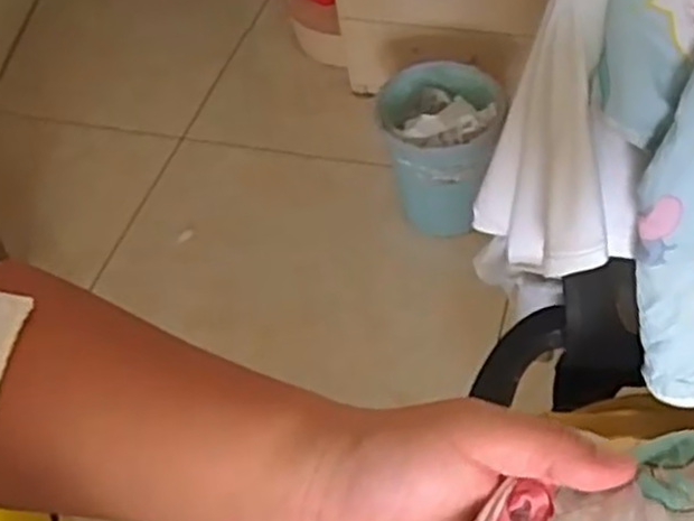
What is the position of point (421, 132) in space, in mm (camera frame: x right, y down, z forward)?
(134, -226, 1421)

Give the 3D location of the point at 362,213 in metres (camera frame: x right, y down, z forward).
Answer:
(0.036, -0.098, 1.671)

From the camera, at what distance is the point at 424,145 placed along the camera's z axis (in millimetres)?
1404

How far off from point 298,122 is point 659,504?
5.632 ft

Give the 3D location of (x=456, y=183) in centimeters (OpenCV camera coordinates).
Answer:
(19.9, -14.0, 144.9)

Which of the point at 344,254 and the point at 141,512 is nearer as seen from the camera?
the point at 141,512

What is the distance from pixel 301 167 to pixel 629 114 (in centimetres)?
119.9

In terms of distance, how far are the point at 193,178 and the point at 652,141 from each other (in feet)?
4.300

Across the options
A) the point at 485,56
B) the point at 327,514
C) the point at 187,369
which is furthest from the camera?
the point at 485,56

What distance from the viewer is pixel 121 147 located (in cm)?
188.0

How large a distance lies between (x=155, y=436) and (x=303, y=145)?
5.200 feet

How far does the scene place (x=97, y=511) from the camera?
0.320 meters

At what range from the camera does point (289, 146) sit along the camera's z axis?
1.858 metres

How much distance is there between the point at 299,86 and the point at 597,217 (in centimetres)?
136.9

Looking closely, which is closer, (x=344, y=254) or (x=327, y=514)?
(x=327, y=514)

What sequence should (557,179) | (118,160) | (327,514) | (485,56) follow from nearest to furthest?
(327,514)
(557,179)
(485,56)
(118,160)

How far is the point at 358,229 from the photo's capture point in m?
1.658

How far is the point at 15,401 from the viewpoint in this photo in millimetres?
305

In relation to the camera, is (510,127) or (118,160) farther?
(118,160)

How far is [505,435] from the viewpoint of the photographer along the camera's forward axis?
0.266 m

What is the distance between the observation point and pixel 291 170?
1741mm

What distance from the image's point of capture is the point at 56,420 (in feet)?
0.989

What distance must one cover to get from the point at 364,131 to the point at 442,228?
1.139 feet
